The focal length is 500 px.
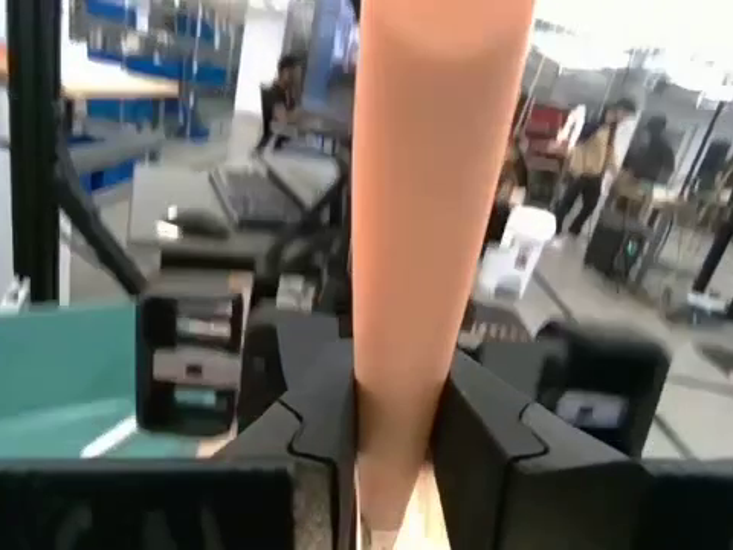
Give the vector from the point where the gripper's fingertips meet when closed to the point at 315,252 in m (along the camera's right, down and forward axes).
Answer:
(-0.105, -0.061, 0.844)

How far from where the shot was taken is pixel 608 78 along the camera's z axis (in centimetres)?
420.2

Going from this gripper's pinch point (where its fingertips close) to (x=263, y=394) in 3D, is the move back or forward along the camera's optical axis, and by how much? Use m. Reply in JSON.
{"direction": "forward", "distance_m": 0.073}

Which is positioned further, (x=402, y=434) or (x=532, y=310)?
(x=532, y=310)

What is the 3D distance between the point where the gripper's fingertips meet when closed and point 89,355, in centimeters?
48.4

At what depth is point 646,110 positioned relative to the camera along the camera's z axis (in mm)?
4121

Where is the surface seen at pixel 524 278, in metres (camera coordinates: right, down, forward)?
(1.199, 0.030, 3.847)

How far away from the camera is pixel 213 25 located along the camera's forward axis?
158.14 inches

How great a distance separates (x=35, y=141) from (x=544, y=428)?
1.759 ft

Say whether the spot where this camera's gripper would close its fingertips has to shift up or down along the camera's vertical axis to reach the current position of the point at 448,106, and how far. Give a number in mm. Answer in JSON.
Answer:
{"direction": "up", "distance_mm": 37}

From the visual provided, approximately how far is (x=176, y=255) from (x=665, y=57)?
14.777 ft

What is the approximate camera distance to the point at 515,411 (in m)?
0.073

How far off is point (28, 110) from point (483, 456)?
0.531 m

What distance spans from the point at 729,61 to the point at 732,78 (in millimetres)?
129

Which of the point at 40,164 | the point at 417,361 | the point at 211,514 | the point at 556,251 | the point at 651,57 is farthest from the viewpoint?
the point at 556,251

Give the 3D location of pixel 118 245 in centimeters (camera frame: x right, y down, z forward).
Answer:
(-26.1, -3.1, 50.9)

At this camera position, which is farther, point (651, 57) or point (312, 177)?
point (651, 57)

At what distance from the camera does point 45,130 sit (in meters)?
0.455

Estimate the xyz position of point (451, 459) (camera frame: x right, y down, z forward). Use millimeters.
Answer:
(15, 32, 88)

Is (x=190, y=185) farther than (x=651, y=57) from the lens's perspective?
No

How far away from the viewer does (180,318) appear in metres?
0.179

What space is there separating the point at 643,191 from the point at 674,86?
32.95 inches

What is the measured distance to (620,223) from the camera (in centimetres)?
429.3

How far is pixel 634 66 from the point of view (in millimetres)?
4111

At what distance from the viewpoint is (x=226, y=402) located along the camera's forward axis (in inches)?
7.48

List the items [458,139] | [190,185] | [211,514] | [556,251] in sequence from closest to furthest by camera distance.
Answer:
[211,514] → [458,139] → [190,185] → [556,251]
